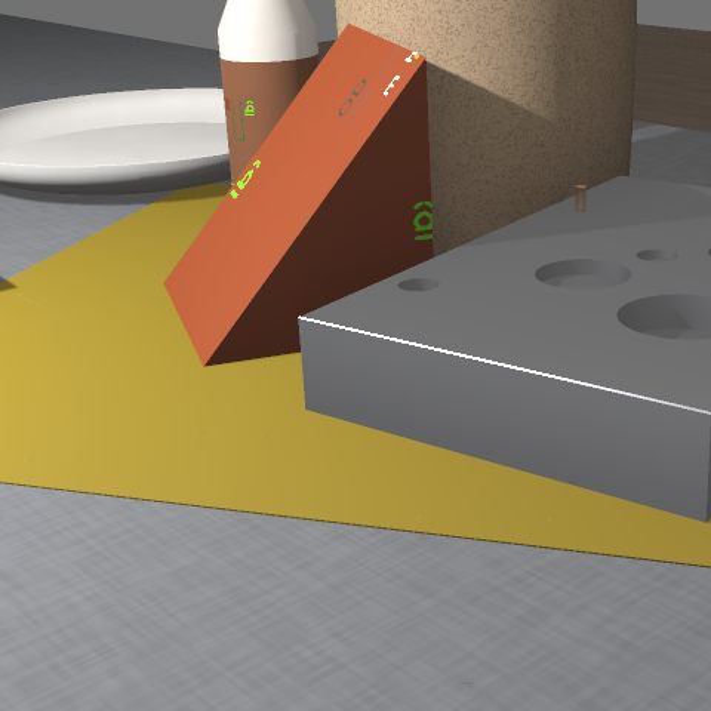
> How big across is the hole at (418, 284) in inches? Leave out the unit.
0.6
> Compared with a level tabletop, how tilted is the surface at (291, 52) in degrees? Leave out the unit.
90
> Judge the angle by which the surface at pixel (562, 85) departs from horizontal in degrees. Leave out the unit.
89
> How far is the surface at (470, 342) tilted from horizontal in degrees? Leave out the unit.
0
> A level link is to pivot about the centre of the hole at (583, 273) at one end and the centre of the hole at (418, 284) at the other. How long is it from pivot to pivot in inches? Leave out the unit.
2.3
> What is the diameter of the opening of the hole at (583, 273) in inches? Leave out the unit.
1.4
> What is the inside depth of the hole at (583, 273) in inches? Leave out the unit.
0.2
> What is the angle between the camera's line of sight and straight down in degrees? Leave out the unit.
69
